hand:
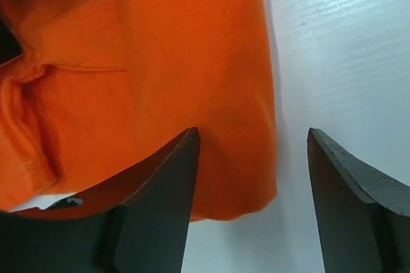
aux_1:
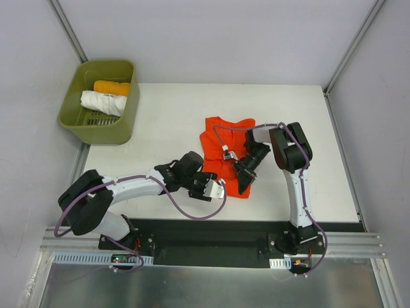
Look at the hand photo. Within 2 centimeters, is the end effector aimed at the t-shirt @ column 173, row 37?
no
